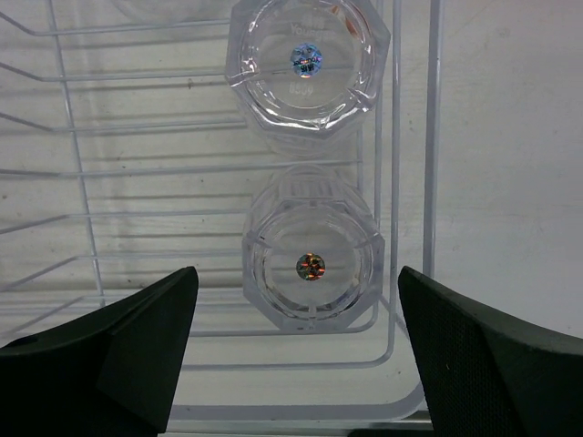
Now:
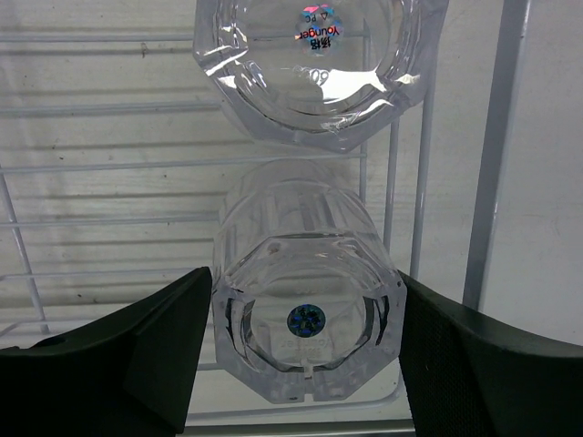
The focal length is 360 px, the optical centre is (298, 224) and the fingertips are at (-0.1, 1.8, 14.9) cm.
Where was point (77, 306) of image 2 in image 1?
[127, 289]
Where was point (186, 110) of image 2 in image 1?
[219, 128]
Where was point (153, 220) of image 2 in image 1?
[191, 217]
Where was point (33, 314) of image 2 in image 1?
[94, 292]
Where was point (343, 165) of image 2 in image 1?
[346, 169]
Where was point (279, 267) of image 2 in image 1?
[290, 221]
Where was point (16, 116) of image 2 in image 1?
[94, 135]
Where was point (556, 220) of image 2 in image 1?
[538, 219]
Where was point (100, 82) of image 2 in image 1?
[156, 108]
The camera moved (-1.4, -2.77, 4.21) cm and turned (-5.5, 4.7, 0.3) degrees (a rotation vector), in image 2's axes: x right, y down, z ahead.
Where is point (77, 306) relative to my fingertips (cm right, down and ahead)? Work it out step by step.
In image 1: (127, 289)
Lens distortion: small
With the camera's turn undone = (127, 289) rotated by (5.5, -4.7, -0.3) degrees = (92, 257)
Shift in y = 257 − 306 = -49 px
Pixels from centre = 257 − 224 = 33 px
Depth = (focal length × move down − pixels from centre × move ahead) ÷ shift = (360 × (-2.77) − 33 × 4.21) ÷ (-49) = (-997.2 − 138.93) ÷ (-49) = -1136.13 ÷ (-49) = 23.2 cm
Right of the camera ≈ -14.4 cm
Down from the camera ≈ 5.4 cm
From the fingertips = (right, down, depth) − fingertips = (-14.4, 5.4, 23.2) − (-0.1, 1.8, 14.9) = (-14.3, 3.6, 8.3) cm
Between the fingers? no
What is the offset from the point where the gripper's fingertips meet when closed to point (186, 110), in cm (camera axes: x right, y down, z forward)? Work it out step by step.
In image 1: (219, 128)
Lens distortion: small
With the camera's turn undone = (219, 128) rotated by (5.5, -4.7, -0.3) degrees = (184, 88)
Shift in y = 88 − 110 = -22 px
Pixels from centre = 88 − 224 = -136 px
Depth = (focal length × move down − pixels from centre × move ahead) ÷ shift = (360 × (-2.77) − (-136) × 4.21) ÷ (-22) = (-997.2 − (-572.56)) ÷ (-22) = -424.64 ÷ (-22) = 19.3 cm
Right of the camera = (x − centre x) × depth ÷ focal length = (186 − 298) × 19.3 ÷ 360 = -6.0 cm
Down from the camera = (y − centre y) × depth ÷ focal length = (110 − 224) × 19.3 ÷ 360 = -6.1 cm
From the fingertips = (right, down, depth) − fingertips = (-6.0, -6.1, 19.3) − (-0.1, 1.8, 14.9) = (-5.9, -7.9, 4.4) cm
Between the fingers? no
